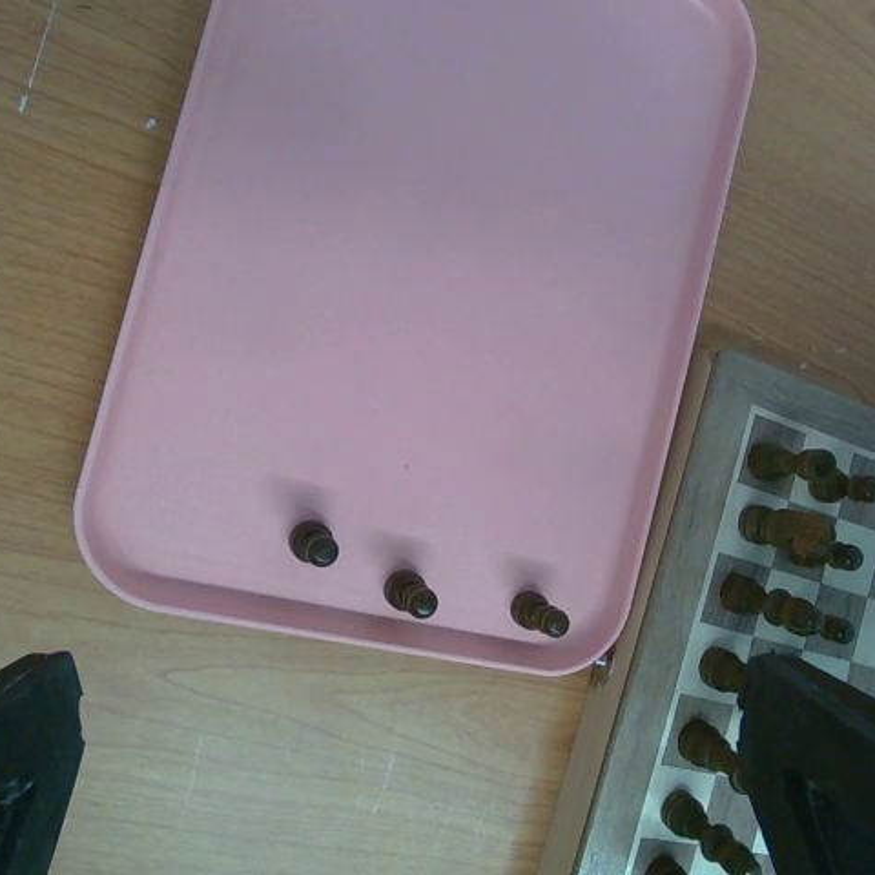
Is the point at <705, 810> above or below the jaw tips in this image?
below
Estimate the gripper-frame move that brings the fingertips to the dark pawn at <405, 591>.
left 0.2 centimeters, then down 9.0 centimeters, then forward 14.5 centimeters
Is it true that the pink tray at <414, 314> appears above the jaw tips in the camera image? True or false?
true
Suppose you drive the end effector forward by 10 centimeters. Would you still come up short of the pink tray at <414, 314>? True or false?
true
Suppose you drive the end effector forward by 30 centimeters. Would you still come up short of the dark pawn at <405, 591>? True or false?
false
